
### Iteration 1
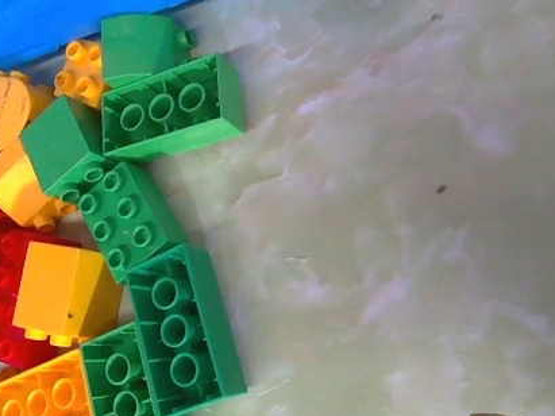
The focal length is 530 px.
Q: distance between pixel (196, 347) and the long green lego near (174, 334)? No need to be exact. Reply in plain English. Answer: Just about 11 mm.
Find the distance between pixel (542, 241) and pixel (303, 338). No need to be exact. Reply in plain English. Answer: 96 mm
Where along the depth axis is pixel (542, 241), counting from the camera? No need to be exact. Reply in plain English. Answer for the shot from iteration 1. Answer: 181 mm or so.

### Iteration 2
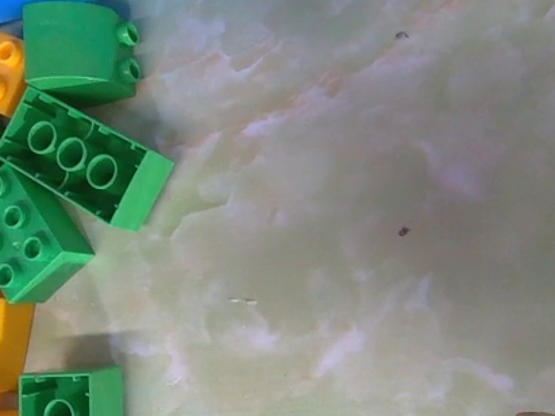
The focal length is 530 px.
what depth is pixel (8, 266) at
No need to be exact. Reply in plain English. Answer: Maybe 198 mm.

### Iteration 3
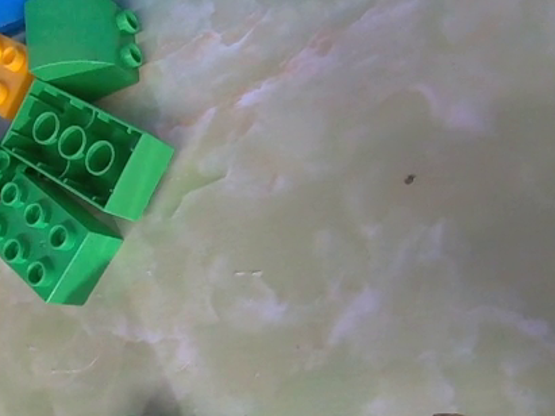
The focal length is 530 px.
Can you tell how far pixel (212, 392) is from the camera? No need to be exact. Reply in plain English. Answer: It's roughly 180 mm from the lens.
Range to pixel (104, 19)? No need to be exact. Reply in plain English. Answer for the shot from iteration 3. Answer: Approximately 214 mm.

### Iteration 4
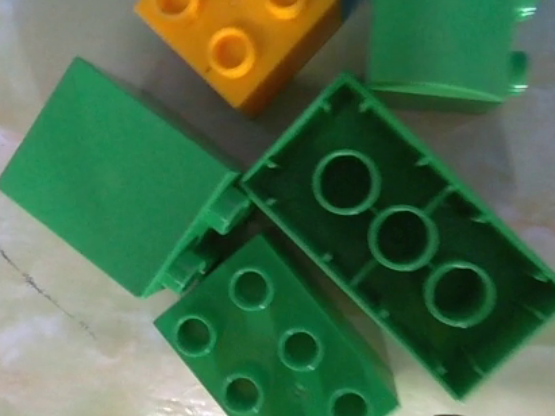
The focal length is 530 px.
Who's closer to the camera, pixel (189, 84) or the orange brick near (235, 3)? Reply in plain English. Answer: Pretty sure it's the orange brick near (235, 3).
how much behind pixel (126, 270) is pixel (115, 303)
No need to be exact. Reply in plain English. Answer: Close to 33 mm.
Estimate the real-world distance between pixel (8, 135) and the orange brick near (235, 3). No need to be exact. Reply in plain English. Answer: Around 73 mm.
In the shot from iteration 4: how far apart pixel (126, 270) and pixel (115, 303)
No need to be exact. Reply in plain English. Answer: Looks like 38 mm.
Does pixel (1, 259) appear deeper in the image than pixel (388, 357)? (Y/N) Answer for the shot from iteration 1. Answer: Y
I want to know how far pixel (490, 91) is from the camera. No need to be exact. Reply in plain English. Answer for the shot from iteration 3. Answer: Roughly 167 mm from the viewpoint.
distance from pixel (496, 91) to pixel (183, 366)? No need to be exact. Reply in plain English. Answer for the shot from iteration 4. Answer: Estimated: 98 mm.
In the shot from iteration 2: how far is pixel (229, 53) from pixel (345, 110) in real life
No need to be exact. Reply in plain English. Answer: approx 54 mm
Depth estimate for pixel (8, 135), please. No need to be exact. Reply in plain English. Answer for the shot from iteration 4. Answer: 140 mm or so.
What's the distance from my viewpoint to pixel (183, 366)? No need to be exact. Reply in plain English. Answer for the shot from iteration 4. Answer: Approximately 135 mm.
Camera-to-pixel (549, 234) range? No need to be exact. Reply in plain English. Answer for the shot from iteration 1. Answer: I'd estimate 180 mm.
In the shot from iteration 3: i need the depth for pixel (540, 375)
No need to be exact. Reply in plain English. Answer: 143 mm, roughly.
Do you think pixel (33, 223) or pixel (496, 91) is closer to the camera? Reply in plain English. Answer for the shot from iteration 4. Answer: Pixel (496, 91) is closer.
